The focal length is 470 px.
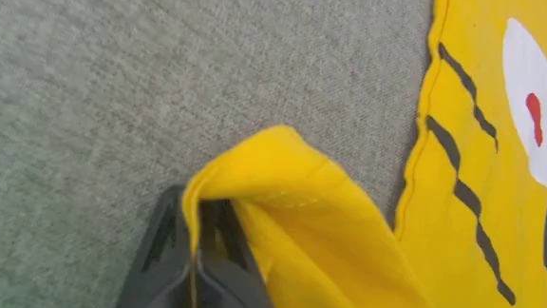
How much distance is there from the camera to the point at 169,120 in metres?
0.10

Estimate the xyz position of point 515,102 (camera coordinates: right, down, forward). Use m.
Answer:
(0.102, -0.022, 0.214)

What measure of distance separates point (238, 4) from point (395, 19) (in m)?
0.07

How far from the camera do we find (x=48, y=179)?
85mm

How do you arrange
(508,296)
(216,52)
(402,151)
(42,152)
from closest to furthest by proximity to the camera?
1. (42,152)
2. (216,52)
3. (402,151)
4. (508,296)

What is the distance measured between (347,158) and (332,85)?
21 millimetres

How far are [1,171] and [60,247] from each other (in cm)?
1.8

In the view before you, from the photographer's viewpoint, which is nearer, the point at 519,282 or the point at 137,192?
the point at 137,192

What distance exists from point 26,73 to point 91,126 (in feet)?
0.05

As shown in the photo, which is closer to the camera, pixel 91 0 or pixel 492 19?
pixel 91 0

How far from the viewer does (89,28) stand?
0.09 metres

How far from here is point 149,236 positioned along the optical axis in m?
0.09

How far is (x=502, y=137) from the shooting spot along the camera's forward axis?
0.20 m

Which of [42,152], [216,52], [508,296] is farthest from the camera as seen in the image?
[508,296]

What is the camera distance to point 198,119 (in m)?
0.11

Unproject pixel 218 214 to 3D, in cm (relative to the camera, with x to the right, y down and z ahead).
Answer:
(-1.1, 1.2, 9.3)

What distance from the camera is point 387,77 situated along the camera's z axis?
0.516 ft

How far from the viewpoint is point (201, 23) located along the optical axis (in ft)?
0.36

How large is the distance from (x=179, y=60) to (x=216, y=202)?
3.4 cm

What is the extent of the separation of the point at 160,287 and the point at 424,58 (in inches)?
5.31

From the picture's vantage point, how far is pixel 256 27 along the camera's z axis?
0.12m

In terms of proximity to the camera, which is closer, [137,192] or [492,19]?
[137,192]

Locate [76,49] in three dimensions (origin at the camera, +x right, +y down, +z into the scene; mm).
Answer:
(-39, -21, 89)
